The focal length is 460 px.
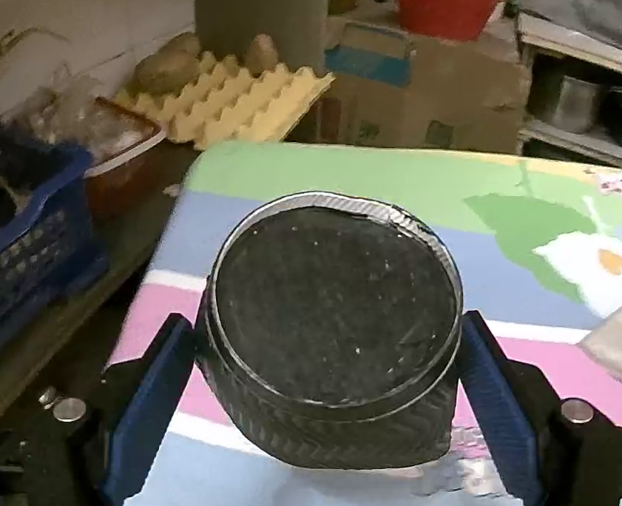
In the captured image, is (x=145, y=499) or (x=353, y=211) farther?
(x=145, y=499)

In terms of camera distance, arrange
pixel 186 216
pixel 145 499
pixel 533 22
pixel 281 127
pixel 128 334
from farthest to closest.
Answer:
pixel 533 22
pixel 281 127
pixel 186 216
pixel 128 334
pixel 145 499

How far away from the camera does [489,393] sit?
0.284ft

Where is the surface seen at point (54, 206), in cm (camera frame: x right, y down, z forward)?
(-21.5, -3.4, 33.9)

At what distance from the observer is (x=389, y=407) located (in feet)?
0.290

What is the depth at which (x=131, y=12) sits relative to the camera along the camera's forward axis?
615 millimetres

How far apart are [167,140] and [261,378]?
57.1 centimetres

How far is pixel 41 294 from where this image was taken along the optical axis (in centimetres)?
35.5

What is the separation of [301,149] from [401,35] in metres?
0.381

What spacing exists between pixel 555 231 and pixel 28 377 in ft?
1.561

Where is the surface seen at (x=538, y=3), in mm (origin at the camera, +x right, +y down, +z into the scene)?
(498, -533, 799)

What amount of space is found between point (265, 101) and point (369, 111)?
21.6 centimetres

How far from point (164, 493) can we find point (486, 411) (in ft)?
0.591

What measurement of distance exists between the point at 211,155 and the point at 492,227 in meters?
0.270

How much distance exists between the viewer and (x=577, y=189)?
0.401m

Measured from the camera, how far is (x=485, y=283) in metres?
0.317

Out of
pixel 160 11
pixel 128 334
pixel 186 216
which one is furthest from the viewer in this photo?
pixel 160 11

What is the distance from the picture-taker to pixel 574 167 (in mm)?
422

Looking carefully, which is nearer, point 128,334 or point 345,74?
point 128,334

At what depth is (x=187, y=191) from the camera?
1.282ft

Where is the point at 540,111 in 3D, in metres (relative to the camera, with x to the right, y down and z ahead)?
(0.486, -0.290, 0.847)

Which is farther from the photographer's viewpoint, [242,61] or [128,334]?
[242,61]

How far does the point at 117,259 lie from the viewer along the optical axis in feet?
1.463
